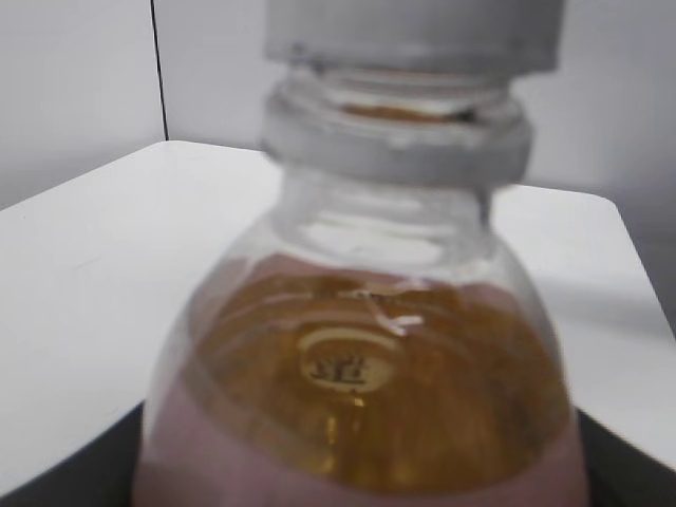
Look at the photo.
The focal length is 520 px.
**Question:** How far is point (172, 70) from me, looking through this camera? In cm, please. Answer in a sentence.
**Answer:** Point (172, 70) has a depth from the camera of 67.8 cm.

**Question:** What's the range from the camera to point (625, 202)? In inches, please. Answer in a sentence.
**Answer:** Measured from the camera, point (625, 202) is 23.7 in away.

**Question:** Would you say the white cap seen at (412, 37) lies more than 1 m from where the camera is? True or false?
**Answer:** false

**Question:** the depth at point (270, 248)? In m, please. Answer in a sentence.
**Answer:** Measured from the camera, point (270, 248) is 0.438 m away.

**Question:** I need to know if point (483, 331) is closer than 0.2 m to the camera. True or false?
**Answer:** false

